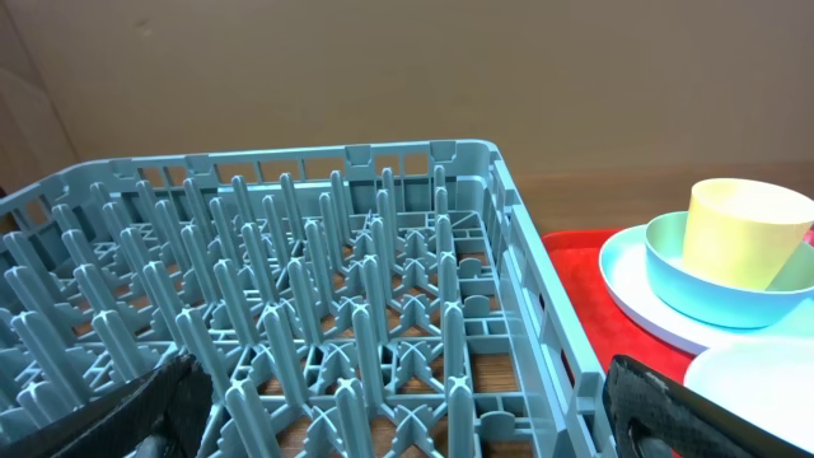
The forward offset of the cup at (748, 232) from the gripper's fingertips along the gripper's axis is 0.192 m.
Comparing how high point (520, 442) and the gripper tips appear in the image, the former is lower.
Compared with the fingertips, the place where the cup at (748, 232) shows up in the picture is higher.
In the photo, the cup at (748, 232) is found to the right of the gripper.
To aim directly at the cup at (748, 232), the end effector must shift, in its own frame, down.
